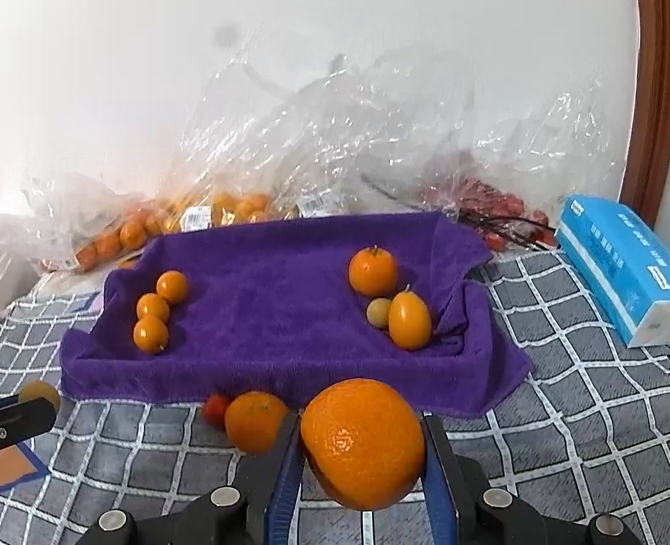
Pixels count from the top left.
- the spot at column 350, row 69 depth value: 45.2 centimetres.
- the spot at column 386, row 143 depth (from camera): 36.7 centimetres.
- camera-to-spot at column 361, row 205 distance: 40.8 centimetres.
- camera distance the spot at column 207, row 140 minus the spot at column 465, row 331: 18.6 centimetres.
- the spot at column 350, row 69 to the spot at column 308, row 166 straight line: 16.0 centimetres.
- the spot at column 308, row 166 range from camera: 41.9 centimetres.
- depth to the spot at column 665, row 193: 41.7 centimetres.
